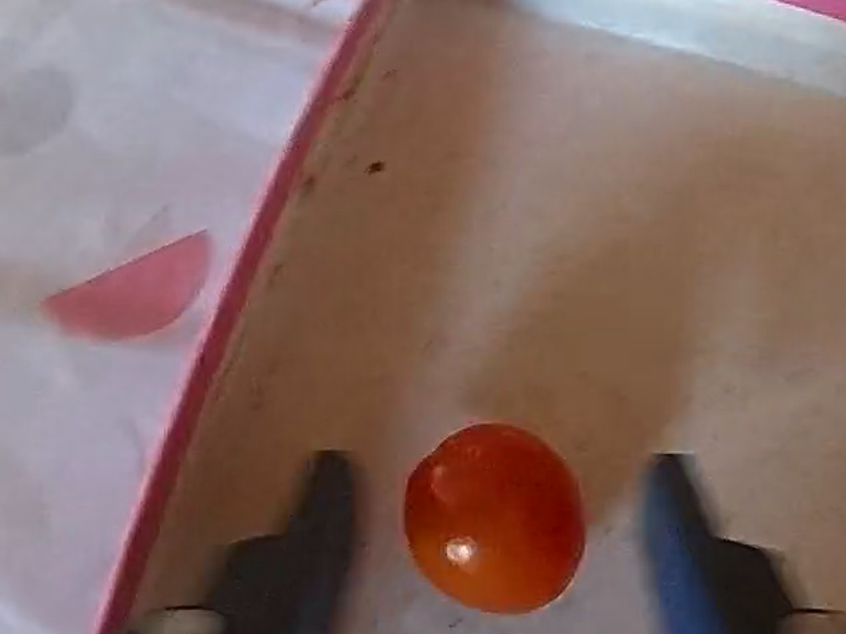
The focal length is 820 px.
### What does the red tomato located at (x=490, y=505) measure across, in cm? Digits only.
2.7

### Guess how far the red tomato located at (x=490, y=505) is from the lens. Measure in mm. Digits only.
115

